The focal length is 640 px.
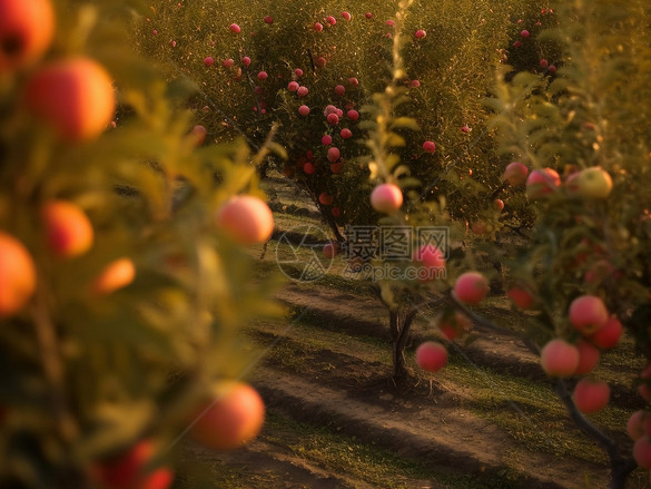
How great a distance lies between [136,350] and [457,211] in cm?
467

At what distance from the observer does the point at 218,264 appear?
0.77 metres

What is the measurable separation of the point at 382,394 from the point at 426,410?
17.8 inches

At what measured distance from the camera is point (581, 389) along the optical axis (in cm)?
208

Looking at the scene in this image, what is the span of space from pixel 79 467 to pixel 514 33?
34.6 ft

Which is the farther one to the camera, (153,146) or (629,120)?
(629,120)

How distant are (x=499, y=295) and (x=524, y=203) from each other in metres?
2.19

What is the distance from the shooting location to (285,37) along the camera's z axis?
645 centimetres

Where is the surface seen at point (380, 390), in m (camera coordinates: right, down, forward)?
(0.50, 1.32, 5.75)

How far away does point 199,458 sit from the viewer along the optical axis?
4789 millimetres

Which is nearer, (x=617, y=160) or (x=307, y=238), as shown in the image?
(x=617, y=160)

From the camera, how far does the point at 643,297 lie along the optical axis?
70.6 inches

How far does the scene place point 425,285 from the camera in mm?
2260

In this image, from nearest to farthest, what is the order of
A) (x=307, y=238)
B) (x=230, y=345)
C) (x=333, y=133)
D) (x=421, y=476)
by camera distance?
(x=230, y=345) < (x=421, y=476) < (x=333, y=133) < (x=307, y=238)

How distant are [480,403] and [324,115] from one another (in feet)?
9.32

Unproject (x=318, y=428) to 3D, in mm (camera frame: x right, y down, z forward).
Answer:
(-51, 1520, 5278)

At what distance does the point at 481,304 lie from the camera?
263 inches

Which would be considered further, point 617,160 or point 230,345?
point 617,160

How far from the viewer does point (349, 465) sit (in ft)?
15.6

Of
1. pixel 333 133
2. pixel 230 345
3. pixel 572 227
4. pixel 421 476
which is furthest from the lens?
pixel 333 133

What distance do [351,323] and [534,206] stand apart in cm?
475

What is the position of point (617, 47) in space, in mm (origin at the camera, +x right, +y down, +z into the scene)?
(939, -634, 2015)

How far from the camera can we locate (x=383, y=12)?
642cm
